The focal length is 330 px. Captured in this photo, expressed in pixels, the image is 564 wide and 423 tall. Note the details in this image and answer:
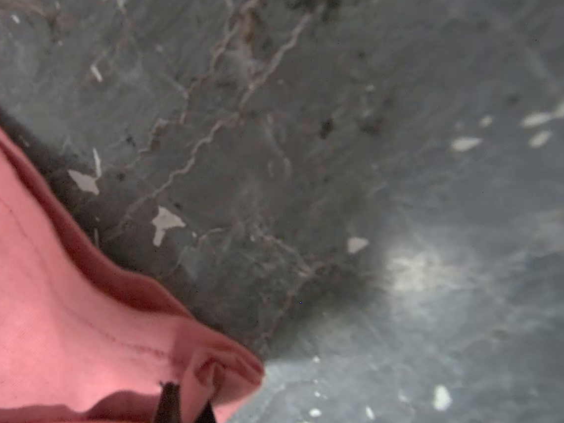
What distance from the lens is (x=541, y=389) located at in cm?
9.5

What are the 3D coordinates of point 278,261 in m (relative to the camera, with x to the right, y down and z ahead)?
(-0.002, 0.012, 0.085)

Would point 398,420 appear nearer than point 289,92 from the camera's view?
No

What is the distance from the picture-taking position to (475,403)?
0.322 ft

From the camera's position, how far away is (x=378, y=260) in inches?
3.32

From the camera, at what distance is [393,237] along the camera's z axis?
8.2cm

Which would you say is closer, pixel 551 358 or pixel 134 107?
pixel 134 107

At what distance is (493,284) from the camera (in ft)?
0.280

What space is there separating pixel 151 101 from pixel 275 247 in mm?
44

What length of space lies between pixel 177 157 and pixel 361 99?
0.040 metres

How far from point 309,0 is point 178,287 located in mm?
70

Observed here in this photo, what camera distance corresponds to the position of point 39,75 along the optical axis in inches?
2.68

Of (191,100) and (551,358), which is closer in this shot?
(191,100)

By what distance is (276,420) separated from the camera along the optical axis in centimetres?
10.6

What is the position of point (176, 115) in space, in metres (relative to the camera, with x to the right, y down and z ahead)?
(-0.024, -0.021, 0.072)

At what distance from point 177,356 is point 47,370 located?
52 mm

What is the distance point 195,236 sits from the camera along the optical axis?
0.083 m

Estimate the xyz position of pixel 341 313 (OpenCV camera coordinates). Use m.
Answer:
(0.013, 0.024, 0.090)

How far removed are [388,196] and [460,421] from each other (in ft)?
0.200

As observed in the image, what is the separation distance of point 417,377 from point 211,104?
8.1 cm

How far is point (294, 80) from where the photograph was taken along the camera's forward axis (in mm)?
70
